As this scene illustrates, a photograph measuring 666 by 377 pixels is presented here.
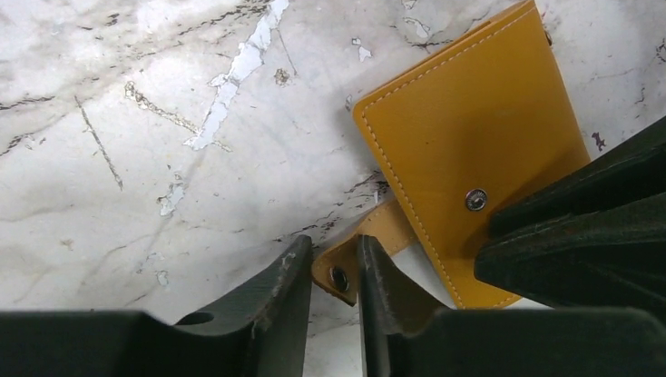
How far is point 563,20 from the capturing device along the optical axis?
151 mm

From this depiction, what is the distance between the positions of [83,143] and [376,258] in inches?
4.08

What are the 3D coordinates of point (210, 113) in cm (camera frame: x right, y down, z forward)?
(-4.2, -2.6, 13.8)

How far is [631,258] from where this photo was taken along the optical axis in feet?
0.313

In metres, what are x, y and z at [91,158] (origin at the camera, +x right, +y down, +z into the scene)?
(-0.081, -0.010, 0.136)

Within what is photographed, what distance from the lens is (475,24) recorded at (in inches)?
5.74

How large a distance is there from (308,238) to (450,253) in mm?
55

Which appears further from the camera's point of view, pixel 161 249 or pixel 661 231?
pixel 161 249

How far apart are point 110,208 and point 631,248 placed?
159mm

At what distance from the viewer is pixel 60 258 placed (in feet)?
0.462

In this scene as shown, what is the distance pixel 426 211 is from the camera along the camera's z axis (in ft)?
0.467

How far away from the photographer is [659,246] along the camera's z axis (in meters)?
0.088

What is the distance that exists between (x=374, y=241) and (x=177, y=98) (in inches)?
3.23

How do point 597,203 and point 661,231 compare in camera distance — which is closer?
point 661,231

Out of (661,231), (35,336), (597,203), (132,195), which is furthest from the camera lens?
(132,195)

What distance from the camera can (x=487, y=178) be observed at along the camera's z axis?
14.1 centimetres

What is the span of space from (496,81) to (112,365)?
0.137 metres

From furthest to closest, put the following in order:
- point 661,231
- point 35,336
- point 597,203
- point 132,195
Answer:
point 132,195 → point 597,203 → point 661,231 → point 35,336

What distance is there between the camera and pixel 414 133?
0.135 meters

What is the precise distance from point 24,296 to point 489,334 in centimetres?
16.5

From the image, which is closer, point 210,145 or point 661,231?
point 661,231

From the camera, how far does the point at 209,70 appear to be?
13.5cm

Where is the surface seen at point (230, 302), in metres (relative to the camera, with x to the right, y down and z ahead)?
(-0.022, 0.024, 0.084)
